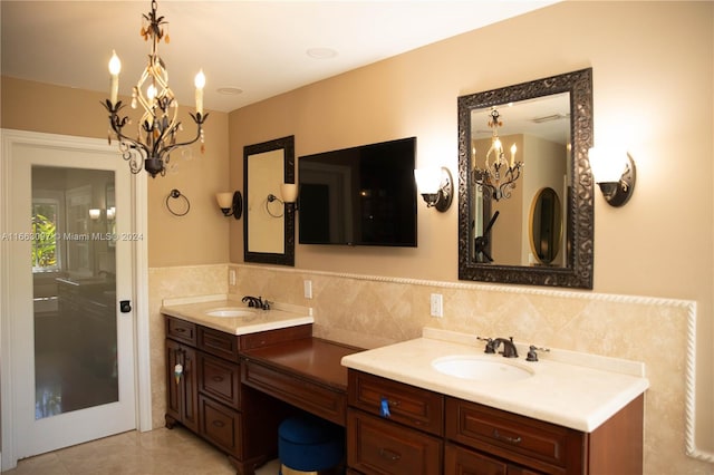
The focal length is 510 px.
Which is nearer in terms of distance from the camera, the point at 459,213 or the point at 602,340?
the point at 602,340

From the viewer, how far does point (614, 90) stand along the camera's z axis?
2121 mm

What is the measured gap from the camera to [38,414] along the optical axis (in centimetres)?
355

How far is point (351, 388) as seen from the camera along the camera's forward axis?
2352mm

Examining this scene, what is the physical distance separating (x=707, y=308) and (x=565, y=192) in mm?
706

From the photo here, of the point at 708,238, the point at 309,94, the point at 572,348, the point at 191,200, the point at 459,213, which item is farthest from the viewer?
the point at 191,200

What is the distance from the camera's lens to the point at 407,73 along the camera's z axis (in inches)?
115

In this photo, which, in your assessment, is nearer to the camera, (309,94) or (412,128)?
(412,128)

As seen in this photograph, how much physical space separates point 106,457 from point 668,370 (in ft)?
11.3

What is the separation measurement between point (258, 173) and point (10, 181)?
1688mm

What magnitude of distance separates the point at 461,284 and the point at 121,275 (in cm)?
266

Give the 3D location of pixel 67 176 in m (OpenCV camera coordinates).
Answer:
(-2.11, -0.44, 3.68)

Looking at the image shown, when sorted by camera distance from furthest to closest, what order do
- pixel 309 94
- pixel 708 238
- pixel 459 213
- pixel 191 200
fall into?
pixel 191 200
pixel 309 94
pixel 459 213
pixel 708 238

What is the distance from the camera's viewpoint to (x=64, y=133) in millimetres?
3611

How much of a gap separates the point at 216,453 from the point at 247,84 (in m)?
2.61

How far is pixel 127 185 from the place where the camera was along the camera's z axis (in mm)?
3922

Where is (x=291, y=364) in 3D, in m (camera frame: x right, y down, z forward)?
(-0.37, 0.71, 2.84)

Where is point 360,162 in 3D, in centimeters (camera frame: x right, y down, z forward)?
(2, -46, 307)

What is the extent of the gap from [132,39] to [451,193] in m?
1.92

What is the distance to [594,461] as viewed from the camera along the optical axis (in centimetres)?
164

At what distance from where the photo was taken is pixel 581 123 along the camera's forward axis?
220cm

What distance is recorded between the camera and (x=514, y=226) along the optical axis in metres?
2.45
